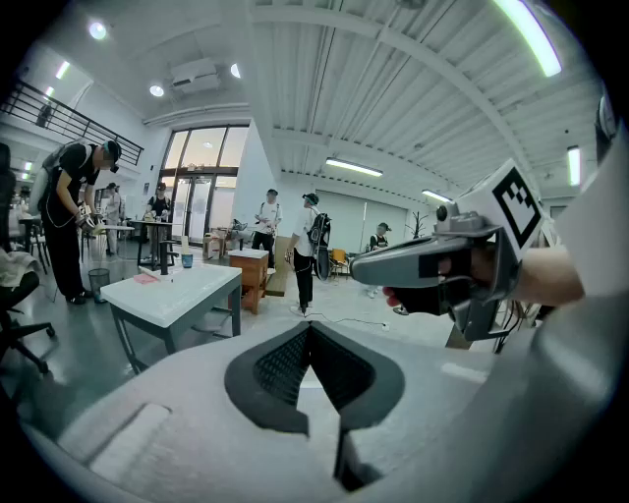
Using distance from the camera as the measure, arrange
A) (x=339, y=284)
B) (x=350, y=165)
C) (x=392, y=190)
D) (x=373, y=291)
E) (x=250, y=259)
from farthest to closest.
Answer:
(x=392, y=190), (x=339, y=284), (x=373, y=291), (x=350, y=165), (x=250, y=259)

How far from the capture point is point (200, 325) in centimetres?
74.4

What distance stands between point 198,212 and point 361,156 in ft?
16.64

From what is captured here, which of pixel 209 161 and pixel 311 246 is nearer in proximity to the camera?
pixel 311 246

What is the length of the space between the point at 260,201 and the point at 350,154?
8.925ft

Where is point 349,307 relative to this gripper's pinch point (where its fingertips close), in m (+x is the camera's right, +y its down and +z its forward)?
(0.631, 0.921, 2.239)

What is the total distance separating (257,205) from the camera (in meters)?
4.04

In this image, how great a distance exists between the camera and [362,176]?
3.70 metres

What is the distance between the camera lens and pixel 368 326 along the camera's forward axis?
1800 mm

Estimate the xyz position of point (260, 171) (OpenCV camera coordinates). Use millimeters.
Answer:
(-1471, -2309, 3961)

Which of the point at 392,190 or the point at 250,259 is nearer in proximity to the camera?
the point at 250,259

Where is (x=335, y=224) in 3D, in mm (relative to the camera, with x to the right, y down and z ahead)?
(752, -779, 4486)

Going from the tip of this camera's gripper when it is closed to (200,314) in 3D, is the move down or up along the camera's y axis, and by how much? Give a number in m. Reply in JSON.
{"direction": "down", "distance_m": 0.211}

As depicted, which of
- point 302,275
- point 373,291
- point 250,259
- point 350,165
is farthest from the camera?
point 373,291

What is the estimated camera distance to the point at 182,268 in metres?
0.76

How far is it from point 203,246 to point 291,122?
3444mm

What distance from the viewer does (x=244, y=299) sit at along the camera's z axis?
1.86 meters

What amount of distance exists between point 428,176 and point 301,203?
3.35m

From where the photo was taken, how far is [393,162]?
2.48 m

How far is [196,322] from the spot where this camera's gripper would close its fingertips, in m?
0.61

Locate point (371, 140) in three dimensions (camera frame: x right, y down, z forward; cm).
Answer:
(107.7, -193.0, 218.1)

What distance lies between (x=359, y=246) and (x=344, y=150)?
9.750 feet

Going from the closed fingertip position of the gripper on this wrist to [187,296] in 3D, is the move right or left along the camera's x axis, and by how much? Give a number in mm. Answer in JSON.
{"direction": "left", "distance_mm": 489}

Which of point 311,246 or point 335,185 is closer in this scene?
point 311,246

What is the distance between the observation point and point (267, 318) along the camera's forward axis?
1.74m

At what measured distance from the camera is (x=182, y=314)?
14.77 inches

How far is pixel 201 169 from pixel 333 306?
5686 mm
